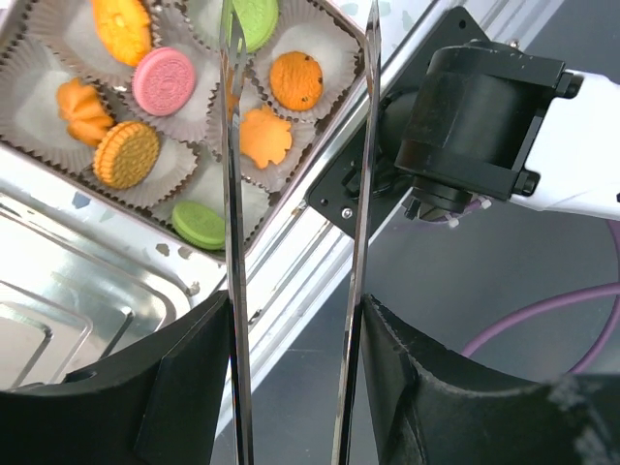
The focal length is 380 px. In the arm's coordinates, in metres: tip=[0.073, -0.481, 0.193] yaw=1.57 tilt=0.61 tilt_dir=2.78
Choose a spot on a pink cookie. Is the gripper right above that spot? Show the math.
Pink cookie: pixel (165, 77)
Going straight down, the gripper lands at: (255, 214)
Error right in the picture ≈ -0.055 m
Error up in the picture ≈ 0.095 m
Picture right, in the arm's axes = (cos(yaw), sin(yaw)) = (cos(1.57), sin(1.57)) = (0.001, 1.000)
Picture up, in the arm's axes = (-sin(yaw), cos(yaw)) = (-1.000, 0.001)
Move = error right · picture right + error up · picture up = -0.055 · (0.001, 1.000) + 0.095 · (-1.000, 0.001) = (-0.095, -0.055) m
New position = tip + move = (0.073, -0.481) + (-0.095, -0.055) = (-0.022, -0.536) m
Distance to move = √((-0.095)² + (-0.055)²) = 0.110 m
Lined up (within 0.02 m)? 0.110 ≥ 0.02, so no
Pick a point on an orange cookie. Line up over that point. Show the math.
Orange cookie: pixel (126, 157)
Going straight down, the gripper lands at: (255, 214)
Error right in the picture ≈ -0.082 m
Error up in the picture ≈ 0.046 m
Picture right, in the arm's axes = (cos(yaw), sin(yaw)) = (cos(1.57), sin(1.57)) = (0.001, 1.000)
Picture up, in the arm's axes = (-sin(yaw), cos(yaw)) = (-1.000, 0.001)
Move = error right · picture right + error up · picture up = -0.082 · (0.001, 1.000) + 0.046 · (-1.000, 0.001) = (-0.046, -0.082) m
New position = tip + move = (0.073, -0.481) + (-0.046, -0.082) = (0.027, -0.563) m
Distance to move = √((-0.046)² + (-0.082)²) = 0.094 m
Lined up before moving (within 0.02 m)? 0.094 ≥ 0.02, so no
